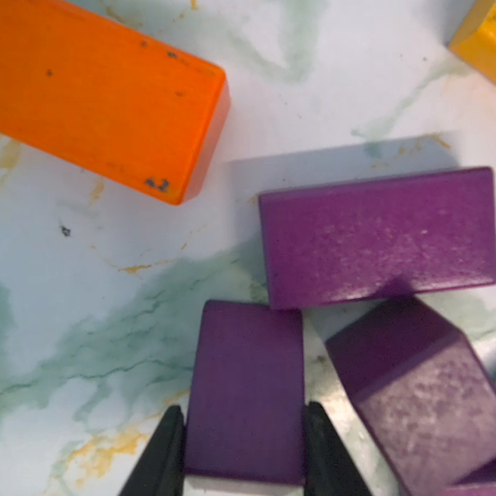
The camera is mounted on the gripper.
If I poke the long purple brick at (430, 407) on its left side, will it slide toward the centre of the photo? no
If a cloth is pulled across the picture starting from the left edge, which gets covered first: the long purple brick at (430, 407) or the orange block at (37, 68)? the orange block
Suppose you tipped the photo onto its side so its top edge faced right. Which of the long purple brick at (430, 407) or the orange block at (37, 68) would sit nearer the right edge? the orange block
